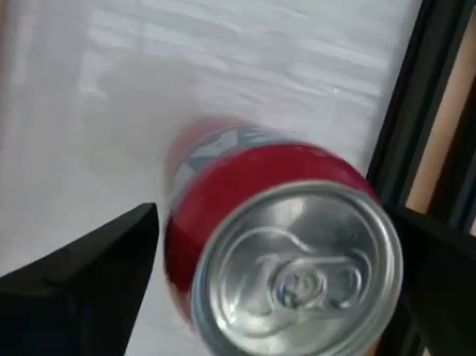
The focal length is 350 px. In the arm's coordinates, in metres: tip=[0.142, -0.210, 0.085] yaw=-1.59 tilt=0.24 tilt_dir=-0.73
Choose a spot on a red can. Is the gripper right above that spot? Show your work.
Red can: pixel (283, 257)
Spot straight below the gripper: (271, 225)
Offset right in the picture ≈ -0.004 m
Offset up in the picture ≈ 0.002 m
Picture right, in the arm's axes = (cos(yaw), sin(yaw)) = (cos(-1.59), sin(-1.59)) = (-0.019, -1.000)
Picture up, in the arm's axes = (-sin(yaw), cos(yaw)) = (1.000, -0.019)
Move = offset right * picture right + offset up * picture up = -0.004 * (-0.019, -1.000) + 0.002 * (1.000, -0.019) = (0.002, 0.004) m
New position = tip + move = (0.142, -0.210) + (0.002, 0.004) = (0.144, -0.206) m
Length of the move = sqrt(0.002^2 + 0.004^2) = 0.004 m
Lined up (within 0.02 m)? 0.004 < 0.02, so yes
